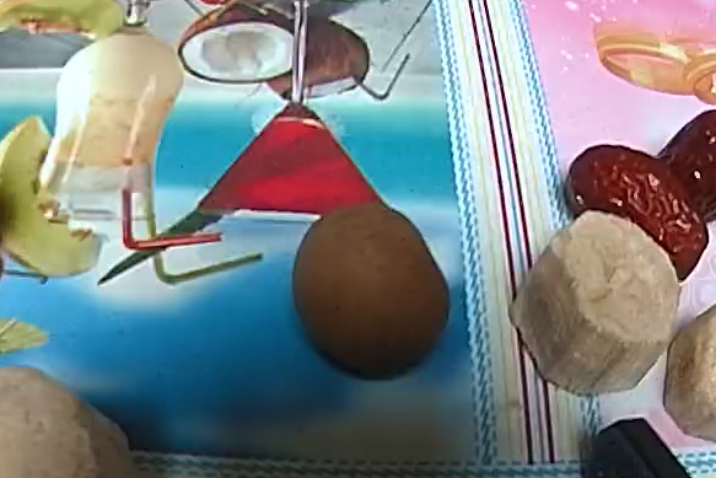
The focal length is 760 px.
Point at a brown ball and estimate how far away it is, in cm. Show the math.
Location: (372, 301)
Edges: (325, 215), (409, 367)
Size in the image = √((409 - 325)² + (367 - 215)²) = 174 px
Physical size ≈ 2.7 cm
Depth = focal length · physical size / size in the image = 760 · 2.7 / 174 = 11.8 cm
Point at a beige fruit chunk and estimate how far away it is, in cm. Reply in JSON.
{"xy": [597, 296], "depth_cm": 10.9}
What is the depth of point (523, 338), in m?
0.121
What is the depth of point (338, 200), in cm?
14.0
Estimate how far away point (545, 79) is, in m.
0.159
